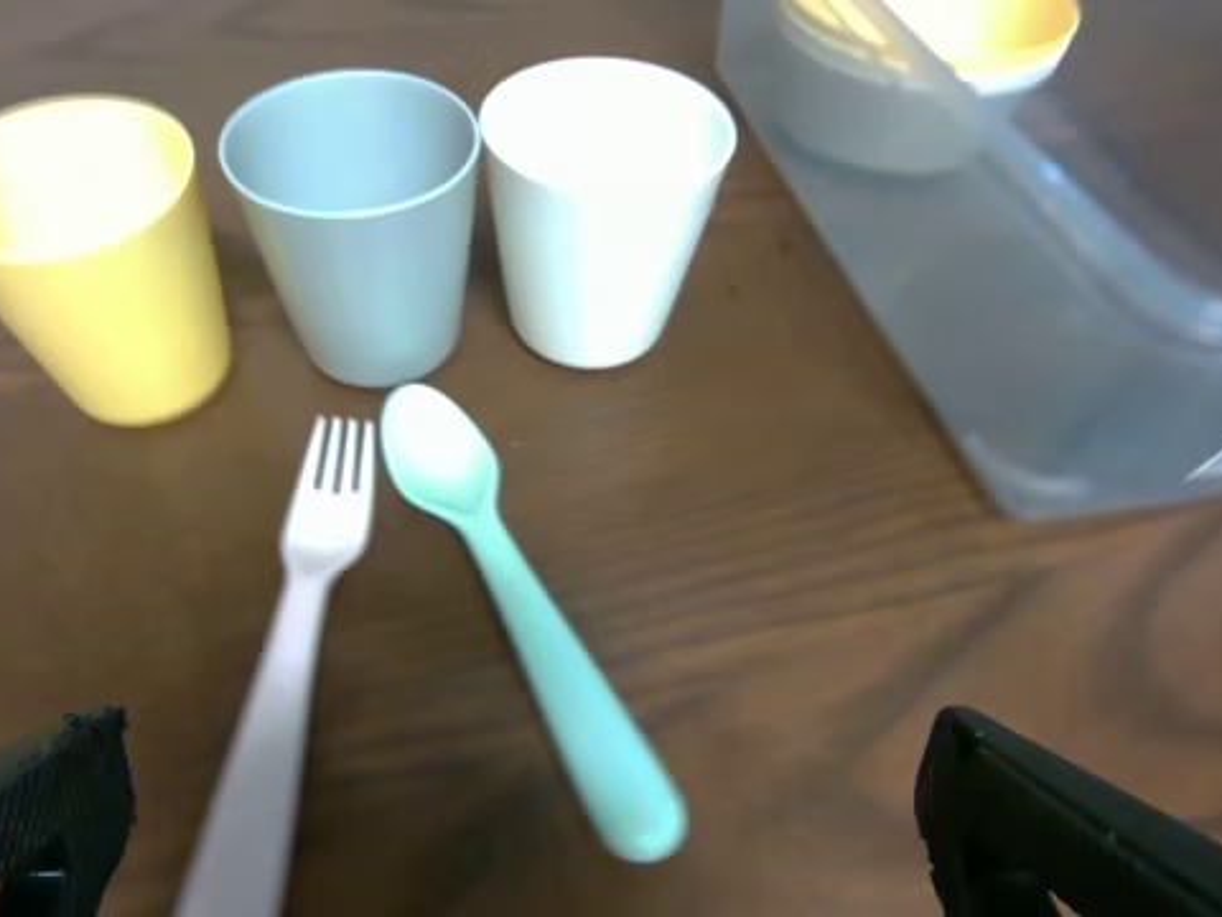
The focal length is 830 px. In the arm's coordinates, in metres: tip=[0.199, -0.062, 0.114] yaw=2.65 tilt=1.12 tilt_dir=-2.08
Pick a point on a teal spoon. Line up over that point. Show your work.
Teal spoon: at (436, 447)
Going straight down, the gripper lands: below the picture
Error right in the picture ~ -0.022 m
Error up in the picture ~ 0.138 m
Picture right, in the arm's axes = (cos(yaw), sin(yaw)) = (cos(2.65), sin(2.65)) = (-0.882, 0.472)
Picture up, in the arm's axes = (-sin(yaw), cos(yaw)) = (-0.472, -0.882)
Move = error right * picture right + error up * picture up = -0.022 * (-0.882, 0.472) + 0.138 * (-0.472, -0.882) = (-0.046, -0.132) m
Goal = tip + move = (0.199, -0.062) + (-0.046, -0.132) = (0.153, -0.194) m
Length of the move = sqrt((-0.046)**2 + (-0.132)**2) = 0.140 m
Lined up already (within 0.02 m)? 0.140 >= 0.02, so no
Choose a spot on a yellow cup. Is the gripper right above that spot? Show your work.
Yellow cup: at (57, 199)
Going straight down, the gripper lands: below the picture
Error right in the picture ~ -0.145 m
Error up in the picture ~ 0.197 m
Picture right, in the arm's axes = (cos(yaw), sin(yaw)) = (cos(2.65), sin(2.65)) = (-0.882, 0.472)
Picture up, in the arm's axes = (-sin(yaw), cos(yaw)) = (-0.472, -0.882)
Move = error right * picture right + error up * picture up = -0.145 * (-0.882, 0.472) + 0.197 * (-0.472, -0.882) = (0.035, -0.242) m
Goal = tip + move = (0.199, -0.062) + (0.035, -0.242) = (0.234, -0.304) m
Length of the move = sqrt(0.035**2 + (-0.242)**2) = 0.245 m
Lined up (within 0.02 m)? 0.245 >= 0.02, so no
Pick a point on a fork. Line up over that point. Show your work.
Fork: at (243, 852)
Going straight down, the gripper lands: below the picture
Error right in the picture ~ -0.062 m
Error up in the picture ~ 0.017 m
Picture right, in the arm's axes = (cos(yaw), sin(yaw)) = (cos(2.65), sin(2.65)) = (-0.882, 0.472)
Picture up, in the arm's axes = (-sin(yaw), cos(yaw)) = (-0.472, -0.882)
Move = error right * picture right + error up * picture up = -0.062 * (-0.882, 0.472) + 0.017 * (-0.472, -0.882) = (0.047, -0.044) m
Goal = tip + move = (0.199, -0.062) + (0.047, -0.044) = (0.246, -0.106) m
Length of the move = sqrt(0.047**2 + (-0.044)**2) = 0.064 m
Lined up already (within 0.02 m)? 0.064 >= 0.02, so no
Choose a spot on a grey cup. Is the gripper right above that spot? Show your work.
Grey cup: at (350, 143)
Going straight down, the gripper lands: below the picture
Error right in the picture ~ -0.054 m
Error up in the picture ~ 0.225 m
Picture right, in the arm's axes = (cos(yaw), sin(yaw)) = (cos(2.65), sin(2.65)) = (-0.882, 0.472)
Picture up, in the arm's axes = (-sin(yaw), cos(yaw)) = (-0.472, -0.882)
Move = error right * picture right + error up * picture up = -0.054 * (-0.882, 0.472) + 0.225 * (-0.472, -0.882) = (-0.059, -0.224) m
Goal = tip + move = (0.199, -0.062) + (-0.059, -0.224) = (0.140, -0.286) m
Length of the move = sqrt((-0.059)**2 + (-0.224)**2) = 0.232 m
Lined up (within 0.02 m)? 0.232 >= 0.02, so no
